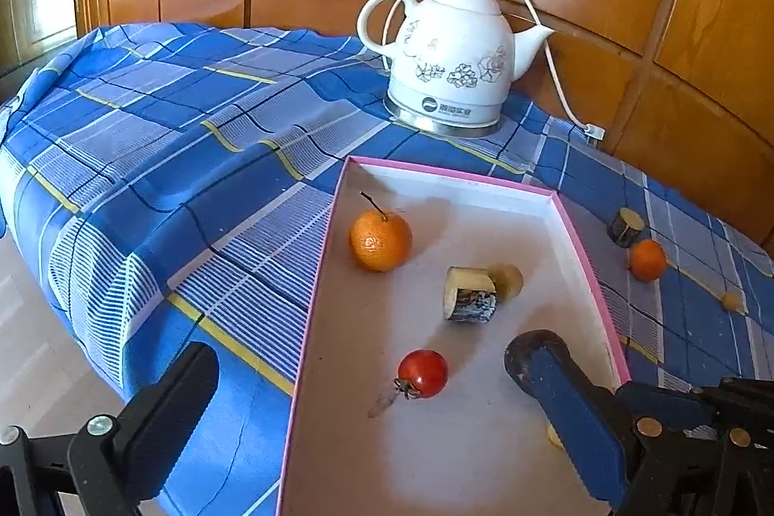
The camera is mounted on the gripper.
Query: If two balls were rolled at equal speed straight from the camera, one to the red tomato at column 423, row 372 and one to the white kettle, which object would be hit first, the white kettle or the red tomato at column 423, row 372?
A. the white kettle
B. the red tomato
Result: B
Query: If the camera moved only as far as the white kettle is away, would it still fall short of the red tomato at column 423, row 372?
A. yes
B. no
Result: B
